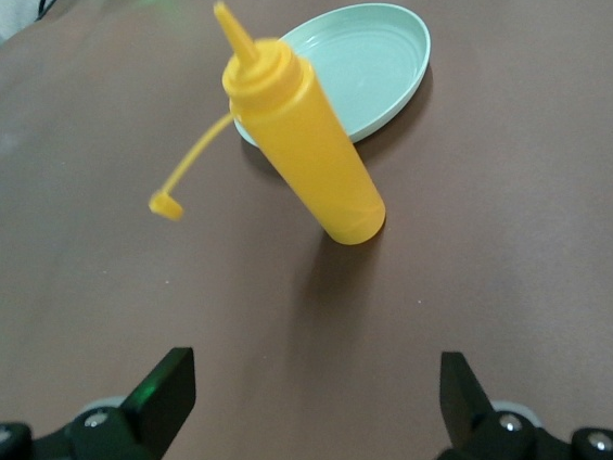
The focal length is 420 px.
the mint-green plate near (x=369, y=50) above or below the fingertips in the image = Above.
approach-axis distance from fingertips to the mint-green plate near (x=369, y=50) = 277 mm.
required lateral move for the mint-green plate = Right.
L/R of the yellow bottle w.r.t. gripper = Left.
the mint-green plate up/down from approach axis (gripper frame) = Up: 185 mm.
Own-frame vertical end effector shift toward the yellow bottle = Up.
